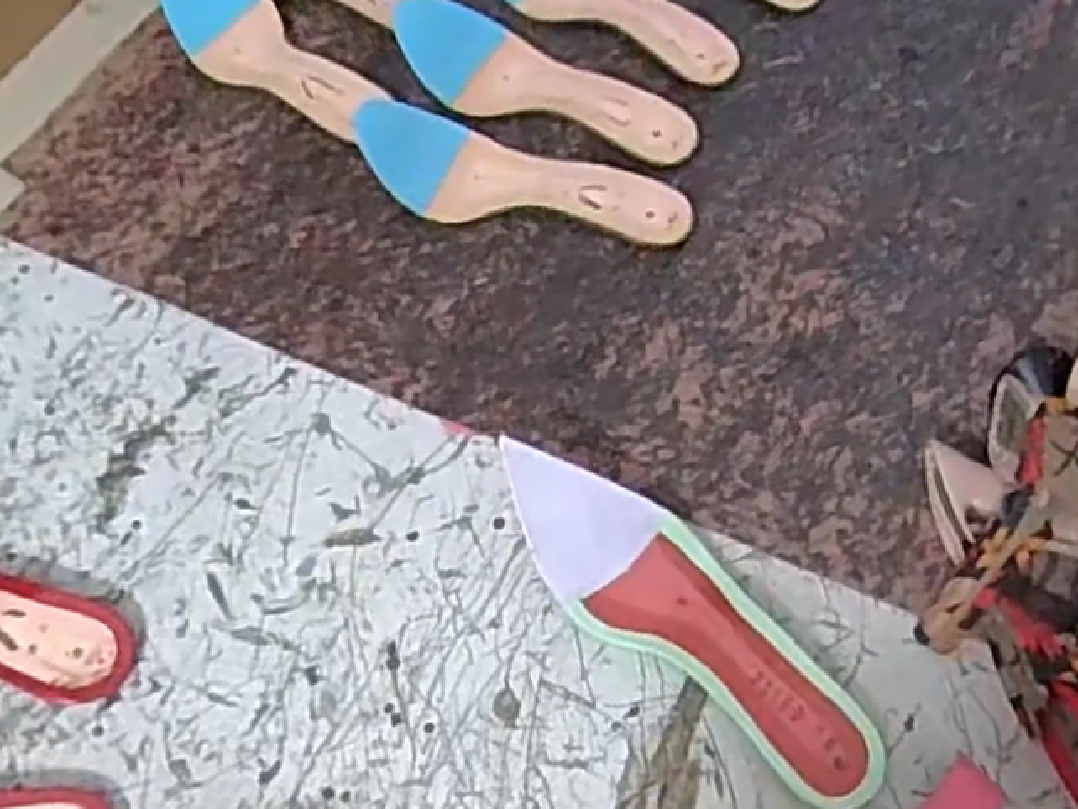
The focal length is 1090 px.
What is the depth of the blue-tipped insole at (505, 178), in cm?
70.8
